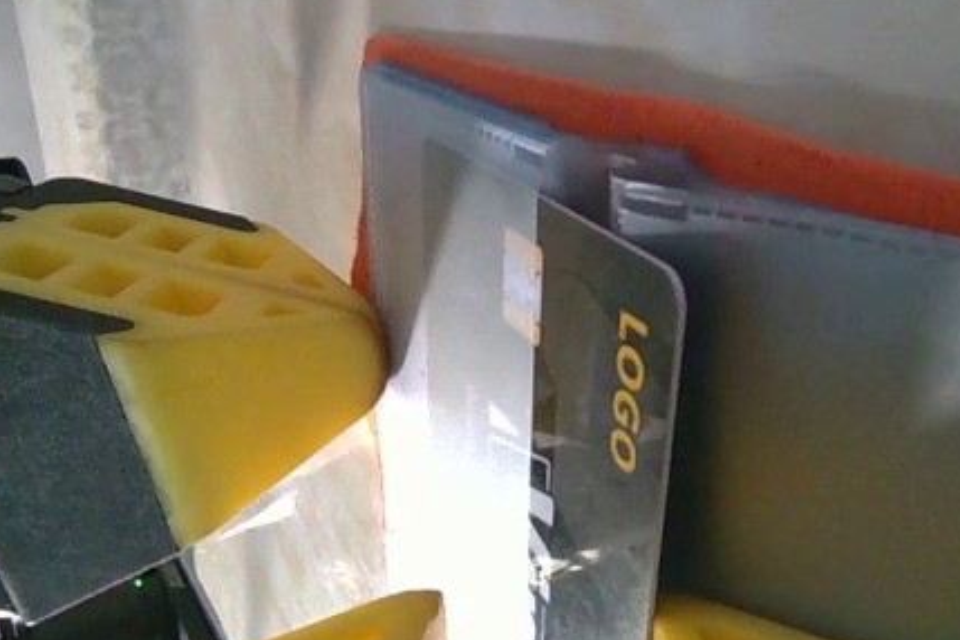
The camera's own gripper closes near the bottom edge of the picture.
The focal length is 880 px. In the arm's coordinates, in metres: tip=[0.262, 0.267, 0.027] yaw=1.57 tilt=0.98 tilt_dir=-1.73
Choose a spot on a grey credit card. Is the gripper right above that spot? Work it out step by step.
Grey credit card: pixel (529, 410)
Going straight down, the gripper lands at: (595, 615)
Error right in the image ≈ -0.016 m
Error up in the image ≈ 0.018 m
Image right, in the arm's axes = (cos(yaw), sin(yaw)) = (cos(1.57), sin(1.57)) = (0.001, 1.000)
Image up, in the arm's axes = (-sin(yaw), cos(yaw)) = (-1.000, 0.001)
Move = error right × image right + error up × image up = -0.016 × (0.001, 1.000) + 0.018 × (-1.000, 0.001) = (-0.018, -0.016) m
Goal = tip + move = (0.262, 0.267) + (-0.018, -0.016) = (0.244, 0.251) m
Length of the move = √((-0.018)² + (-0.016)²) = 0.024 m
Lined up (within 0.02 m)? 0.024 ≥ 0.02, so no
